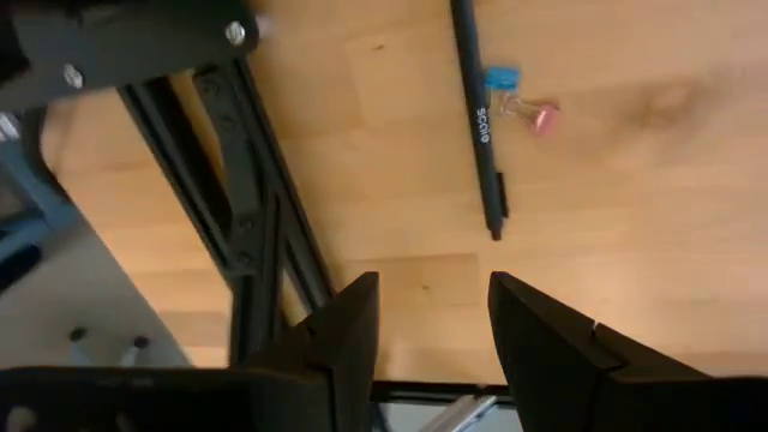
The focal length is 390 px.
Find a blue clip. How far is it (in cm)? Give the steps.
Pixel: (502, 77)
Edge pixels: (485, 78), (518, 80)
Size in pixels = √((518 - 485)² + (80 - 78)²) = 33 px
Real size ≈ 1.5 cm
Distance = focal length · real size / size in pixels = 390 · 1.5 / 33 = 17.7 cm
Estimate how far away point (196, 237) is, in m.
0.251
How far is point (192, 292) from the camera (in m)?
0.281
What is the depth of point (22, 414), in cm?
3.7
